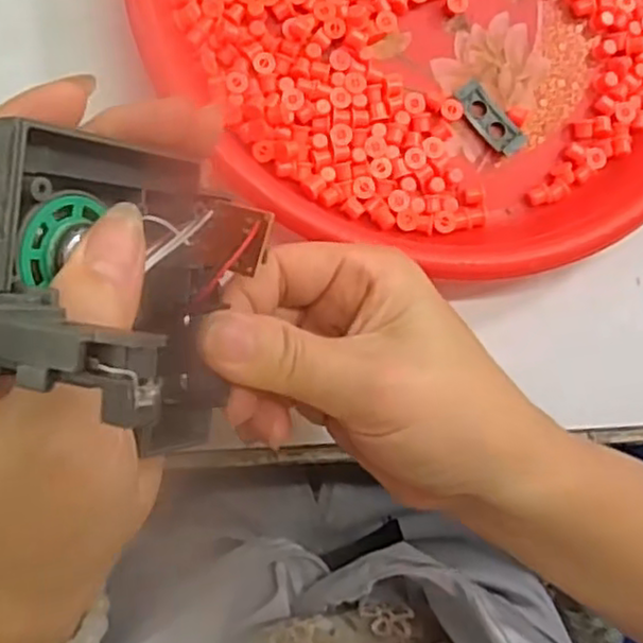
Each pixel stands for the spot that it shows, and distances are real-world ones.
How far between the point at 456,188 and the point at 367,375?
123mm

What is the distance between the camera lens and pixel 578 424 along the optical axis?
31.4 centimetres

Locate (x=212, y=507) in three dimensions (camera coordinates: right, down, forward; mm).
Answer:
(-55, 89, 372)

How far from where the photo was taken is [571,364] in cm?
31.4

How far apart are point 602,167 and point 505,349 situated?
0.290 feet

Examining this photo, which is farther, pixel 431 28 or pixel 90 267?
pixel 431 28

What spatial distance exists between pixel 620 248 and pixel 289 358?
18.1cm

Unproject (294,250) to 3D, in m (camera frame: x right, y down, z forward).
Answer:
(-0.009, -0.023, 0.221)

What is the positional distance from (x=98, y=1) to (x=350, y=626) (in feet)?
0.922

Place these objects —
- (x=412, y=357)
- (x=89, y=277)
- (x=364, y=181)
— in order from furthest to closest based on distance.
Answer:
(x=364, y=181) > (x=412, y=357) > (x=89, y=277)

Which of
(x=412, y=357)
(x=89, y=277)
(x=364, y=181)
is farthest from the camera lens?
(x=364, y=181)

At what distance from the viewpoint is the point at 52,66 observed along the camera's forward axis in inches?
10.99

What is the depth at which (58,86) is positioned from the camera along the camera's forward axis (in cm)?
16.2

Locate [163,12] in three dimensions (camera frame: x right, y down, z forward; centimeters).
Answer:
(-6.2, -12.1, 26.3)

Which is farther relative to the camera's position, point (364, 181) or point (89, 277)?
point (364, 181)

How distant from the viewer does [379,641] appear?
0.317 meters

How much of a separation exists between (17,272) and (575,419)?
24.0 centimetres

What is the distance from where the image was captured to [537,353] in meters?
0.309

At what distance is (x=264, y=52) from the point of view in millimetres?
280

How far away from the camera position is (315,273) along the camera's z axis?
22.2cm

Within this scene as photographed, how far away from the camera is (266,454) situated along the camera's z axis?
11.79 inches

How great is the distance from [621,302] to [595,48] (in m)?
0.112
